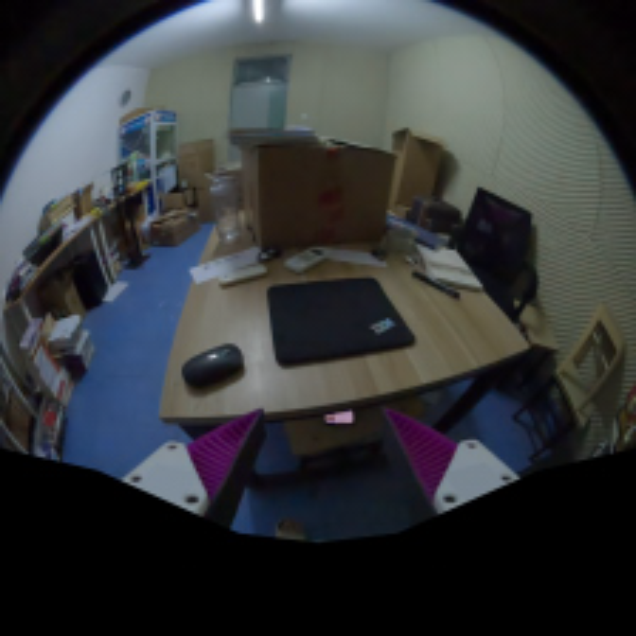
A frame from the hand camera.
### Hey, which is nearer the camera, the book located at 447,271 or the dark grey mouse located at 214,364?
the dark grey mouse

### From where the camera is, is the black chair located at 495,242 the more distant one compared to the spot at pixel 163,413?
yes

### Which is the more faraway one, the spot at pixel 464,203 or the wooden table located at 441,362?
the spot at pixel 464,203

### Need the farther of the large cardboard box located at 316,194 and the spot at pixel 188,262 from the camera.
the spot at pixel 188,262

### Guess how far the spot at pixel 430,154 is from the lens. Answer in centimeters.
174.0cm

